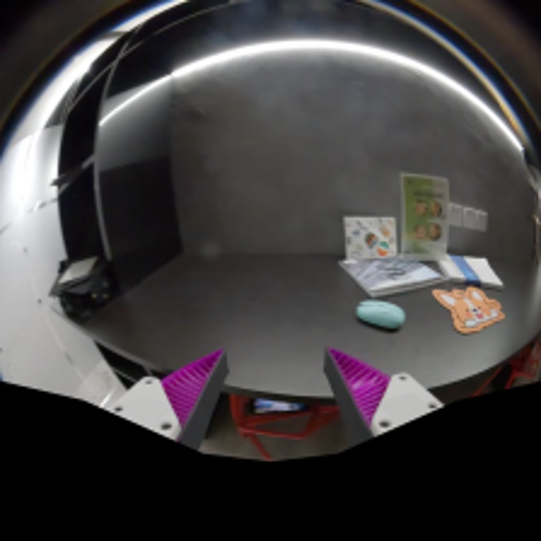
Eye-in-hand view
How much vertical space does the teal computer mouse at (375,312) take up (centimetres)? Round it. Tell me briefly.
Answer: It's 4 cm tall.
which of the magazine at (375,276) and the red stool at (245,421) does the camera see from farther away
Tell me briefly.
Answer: The magazine, it's more distant.
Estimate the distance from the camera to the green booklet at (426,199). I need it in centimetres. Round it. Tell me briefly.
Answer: Somewhere near 56 cm.
